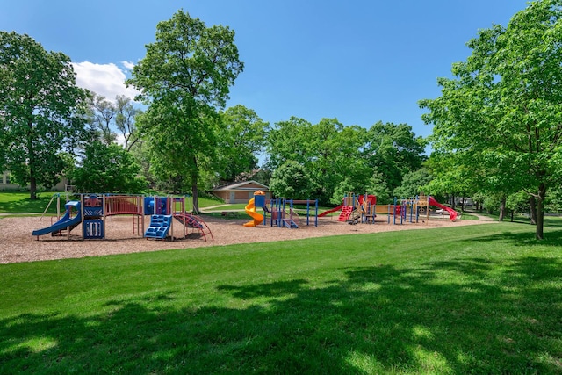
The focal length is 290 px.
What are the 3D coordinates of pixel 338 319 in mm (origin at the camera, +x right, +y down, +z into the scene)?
(822, 1881, 4125)

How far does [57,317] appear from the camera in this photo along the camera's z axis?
4719mm

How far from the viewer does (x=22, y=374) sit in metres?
3.06

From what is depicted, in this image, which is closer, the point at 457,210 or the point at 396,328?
the point at 396,328

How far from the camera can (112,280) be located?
713cm

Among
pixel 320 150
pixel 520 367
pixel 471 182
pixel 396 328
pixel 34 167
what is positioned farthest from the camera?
pixel 320 150

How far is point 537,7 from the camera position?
10.7 metres

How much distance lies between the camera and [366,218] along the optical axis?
2548 cm

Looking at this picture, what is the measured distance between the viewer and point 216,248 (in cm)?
1179

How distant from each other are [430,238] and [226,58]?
2306 centimetres

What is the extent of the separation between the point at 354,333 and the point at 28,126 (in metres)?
37.5

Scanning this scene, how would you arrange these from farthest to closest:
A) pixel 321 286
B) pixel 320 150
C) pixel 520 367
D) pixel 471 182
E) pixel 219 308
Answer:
pixel 320 150 > pixel 471 182 > pixel 321 286 > pixel 219 308 > pixel 520 367

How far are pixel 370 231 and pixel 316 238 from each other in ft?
18.3

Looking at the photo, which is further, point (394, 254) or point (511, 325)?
point (394, 254)

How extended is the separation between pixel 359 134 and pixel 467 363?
46.9m

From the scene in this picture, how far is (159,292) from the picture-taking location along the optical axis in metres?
5.99

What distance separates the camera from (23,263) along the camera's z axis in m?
8.63

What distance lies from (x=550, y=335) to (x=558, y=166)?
7527 mm

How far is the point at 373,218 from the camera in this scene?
25.5m

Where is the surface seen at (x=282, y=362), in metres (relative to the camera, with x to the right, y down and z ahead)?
(0.01, 1.90, 3.14)

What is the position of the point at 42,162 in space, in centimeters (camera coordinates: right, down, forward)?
(-2530, -270, 3064)

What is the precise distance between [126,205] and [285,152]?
103 feet

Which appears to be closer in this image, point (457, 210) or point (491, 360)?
point (491, 360)
